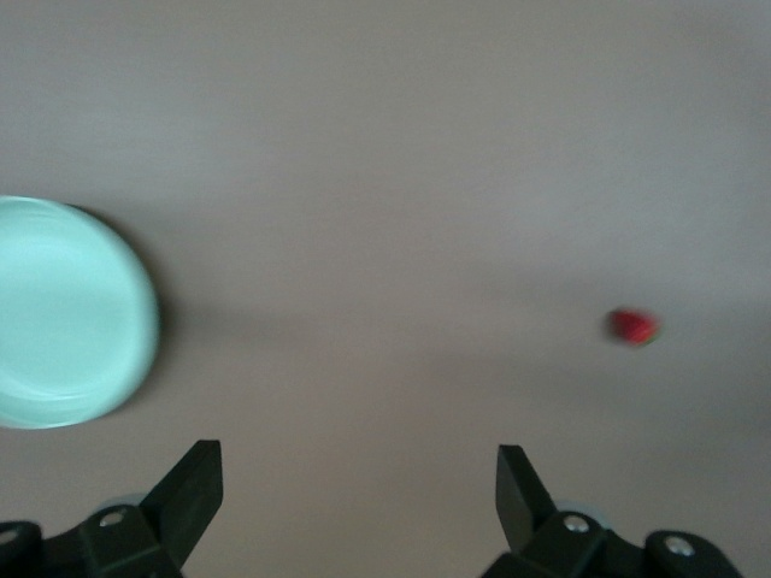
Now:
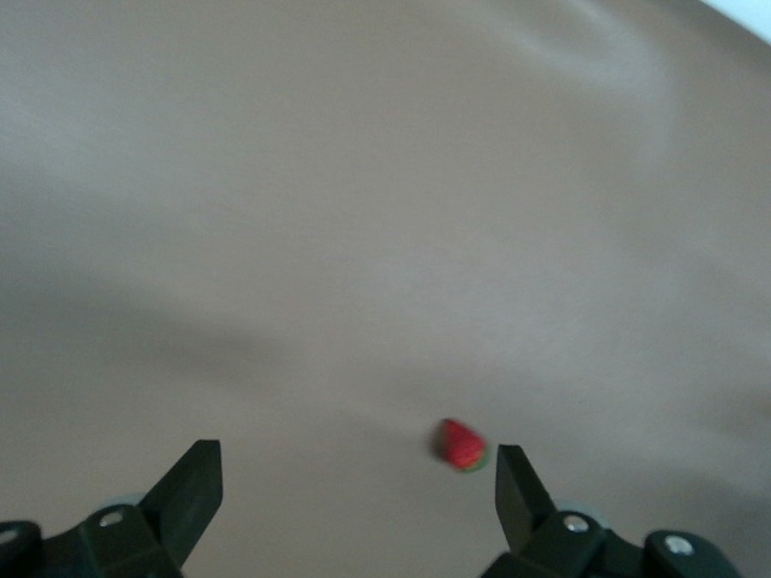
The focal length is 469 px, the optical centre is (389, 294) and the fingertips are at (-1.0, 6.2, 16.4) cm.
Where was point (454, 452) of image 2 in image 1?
[629, 332]
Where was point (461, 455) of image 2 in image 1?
[635, 333]
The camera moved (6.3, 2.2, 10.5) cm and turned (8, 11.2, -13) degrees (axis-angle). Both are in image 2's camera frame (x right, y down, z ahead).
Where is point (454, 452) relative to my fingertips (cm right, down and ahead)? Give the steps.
In image 1: (629, 332)
Lens distortion: small
Corrected for the turn = (629, 332) rotated by (-8, -11.2, 13) degrees = (507, 435)
Disparity in x = 507 - 454 = 53 px
Pixels from centre = 507 - 389 = 118 px
Depth = (focal length × move right - pixels from centre × move ahead) / disparity = (469 × 6.3 - 118 × 10.5) / 53 = (2954.7 - 1239) / 53 = 1715.7 / 53 = 32.4 cm
Right of the camera = (x - centre x) × depth / focal length = (454 - 389) × 32.4 / 469 = 4.5 cm
Down from the camera = (y - centre y) × depth / focal length = (452 - 294) × 32.4 / 469 = 10.9 cm
From the fingertips = (right, down, depth) - fingertips = (4.5, 10.9, 32.4) - (-1.0, 6.2, 16.4) = (5.5, 4.7, 16.0) cm
Between the fingers? no
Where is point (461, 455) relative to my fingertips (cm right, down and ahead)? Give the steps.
In image 1: (635, 333)
Lens distortion: small
Corrected for the turn = (635, 333) rotated by (-8, -11.2, 13) degrees = (512, 437)
Disparity in x = 512 - 461 = 51 px
Pixels from centre = 512 - 389 = 123 px
Depth = (focal length × move right - pixels from centre × move ahead) / disparity = (469 × 6.3 - 123 × 10.5) / 51 = (2954.7 - 1291.5) / 51 = 1663.2 / 51 = 32.6 cm
Right of the camera = (x - centre x) × depth / focal length = (461 - 389) × 32.6 / 469 = 5.0 cm
Down from the camera = (y - centre y) × depth / focal length = (455 - 294) × 32.6 / 469 = 11.2 cm
From the fingertips = (right, down, depth) - fingertips = (5.0, 11.2, 32.6) - (-1.0, 6.2, 16.4) = (6.0, 5.0, 16.2) cm
Between the fingers? no
